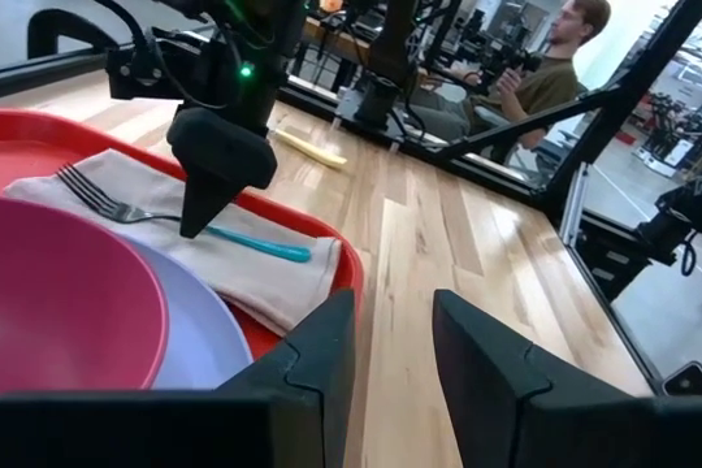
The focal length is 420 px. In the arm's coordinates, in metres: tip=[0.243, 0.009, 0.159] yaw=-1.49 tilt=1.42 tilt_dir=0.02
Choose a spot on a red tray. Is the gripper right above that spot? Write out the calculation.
Red tray: pixel (8, 144)
Where the gripper would land: below the picture
Gap right in the picture ≈ -0.282 m
Gap up in the picture ≈ 0.266 m
Picture right, in the arm's axes = (cos(yaw), sin(yaw)) = (cos(-1.49), sin(-1.49)) = (0.081, -0.997)
Picture up, in the arm's axes = (-sin(yaw), cos(yaw)) = (0.997, 0.081)
Move = gap right × picture right + gap up × picture up = -0.282 × (0.081, -0.997) + 0.266 × (0.997, 0.081) = (0.242, 0.303) m
Goal = tip + move = (0.243, 0.009) + (0.242, 0.303) = (0.485, 0.312) m
Distance to move = √(0.242² + 0.303²) = 0.388 m
Lined up (within 0.02 m)? 0.388 ≥ 0.02, so no
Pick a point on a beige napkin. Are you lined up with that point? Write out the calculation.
Beige napkin: pixel (276, 286)
Where the gripper would land: below the picture
Gap right in the picture ≈ -0.029 m
Gap up in the picture ≈ 0.178 m
Picture right, in the arm's axes = (cos(yaw), sin(yaw)) = (cos(-1.49), sin(-1.49)) = (0.081, -0.997)
Picture up, in the arm's axes = (-sin(yaw), cos(yaw)) = (0.997, 0.081)
Move = gap right × picture right + gap up × picture up = -0.029 × (0.081, -0.997) + 0.178 × (0.997, 0.081) = (0.175, 0.043) m
Goal = tip + move = (0.243, 0.009) + (0.175, 0.043) = (0.418, 0.052) m
Distance to move = √(0.175² + 0.043²) = 0.180 m
Lined up (within 0.02 m)? 0.180 ≥ 0.02, so no
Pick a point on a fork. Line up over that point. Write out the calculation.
Fork: pixel (122, 213)
Where the gripper would land: below the picture
Gap right in the picture ≈ -0.162 m
Gap up in the picture ≈ 0.217 m
Picture right, in the arm's axes = (cos(yaw), sin(yaw)) = (cos(-1.49), sin(-1.49)) = (0.081, -0.997)
Picture up, in the arm's axes = (-sin(yaw), cos(yaw)) = (0.997, 0.081)
Move = gap right × picture right + gap up × picture up = -0.162 × (0.081, -0.997) + 0.217 × (0.997, 0.081) = (0.203, 0.179) m
Goal = tip + move = (0.243, 0.009) + (0.203, 0.179) = (0.446, 0.188) m
Distance to move = √(0.203² + 0.179²) = 0.271 m
Lined up before the move (within 0.02 m)? 0.271 ≥ 0.02, so no
